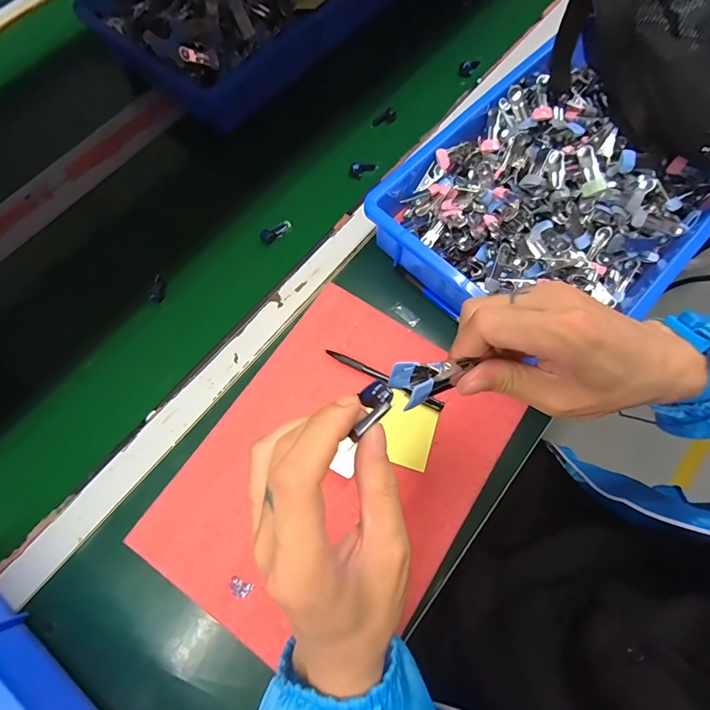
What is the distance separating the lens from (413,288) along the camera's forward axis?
1.548ft

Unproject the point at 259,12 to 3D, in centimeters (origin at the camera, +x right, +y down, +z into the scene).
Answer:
(-12.3, -44.2, 49.6)

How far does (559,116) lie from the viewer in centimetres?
45.1

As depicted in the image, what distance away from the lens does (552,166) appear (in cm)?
42.0

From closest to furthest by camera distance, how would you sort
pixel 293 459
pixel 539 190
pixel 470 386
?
pixel 293 459
pixel 470 386
pixel 539 190

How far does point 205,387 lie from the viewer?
1.423ft

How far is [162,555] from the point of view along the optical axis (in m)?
0.370

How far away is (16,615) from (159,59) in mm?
624

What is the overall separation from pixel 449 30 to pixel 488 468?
0.708 m

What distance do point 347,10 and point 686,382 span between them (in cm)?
65.8

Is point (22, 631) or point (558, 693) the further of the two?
point (22, 631)

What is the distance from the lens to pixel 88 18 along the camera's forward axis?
516mm

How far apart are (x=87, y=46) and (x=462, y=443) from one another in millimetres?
971

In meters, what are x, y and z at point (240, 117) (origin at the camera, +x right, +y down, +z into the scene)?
(-0.163, -0.339, 0.548)

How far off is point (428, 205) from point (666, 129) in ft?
0.872

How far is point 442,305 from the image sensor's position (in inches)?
18.08

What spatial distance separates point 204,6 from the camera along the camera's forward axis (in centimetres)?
47.7

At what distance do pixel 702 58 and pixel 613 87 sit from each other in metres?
0.088

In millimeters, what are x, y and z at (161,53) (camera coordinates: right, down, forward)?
(-243, -379, 482)

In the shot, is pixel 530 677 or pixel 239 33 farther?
pixel 239 33

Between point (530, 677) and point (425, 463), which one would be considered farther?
point (425, 463)

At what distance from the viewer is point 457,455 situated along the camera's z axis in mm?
406

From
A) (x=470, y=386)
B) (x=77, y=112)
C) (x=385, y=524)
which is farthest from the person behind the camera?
(x=77, y=112)
